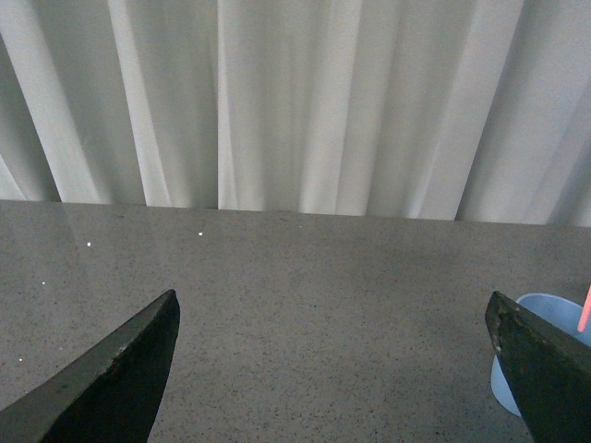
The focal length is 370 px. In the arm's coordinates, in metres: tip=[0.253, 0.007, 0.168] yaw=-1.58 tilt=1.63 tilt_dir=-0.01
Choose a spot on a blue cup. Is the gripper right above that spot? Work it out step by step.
Blue cup: at (559, 311)
Where the gripper would land: below the picture
Gap right in the picture ≈ 0.247 m
Gap up in the picture ≈ 0.192 m
Picture right, in the arm's axes = (cos(yaw), sin(yaw)) = (cos(-1.58), sin(-1.58)) = (-0.009, -1.000)
Picture up, in the arm's axes = (-sin(yaw), cos(yaw)) = (1.000, -0.009)
Move = gap right × picture right + gap up × picture up = 0.247 × (-0.009, -1.000) + 0.192 × (1.000, -0.009) = (0.190, -0.249) m
Target = tip + move = (0.253, 0.007) + (0.190, -0.249) = (0.443, -0.242) m
Length of the move = √(0.190² + (-0.249)²) = 0.313 m
Lined up (within 0.02 m)? 0.313 ≥ 0.02, so no
